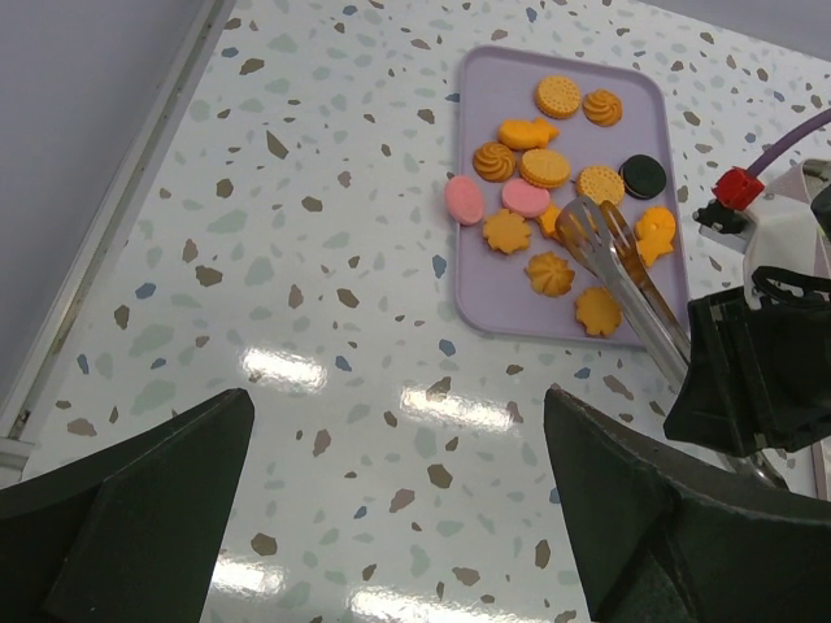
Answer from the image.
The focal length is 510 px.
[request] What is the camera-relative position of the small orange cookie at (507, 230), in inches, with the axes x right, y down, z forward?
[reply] (2.9, -3.0, 17.6)
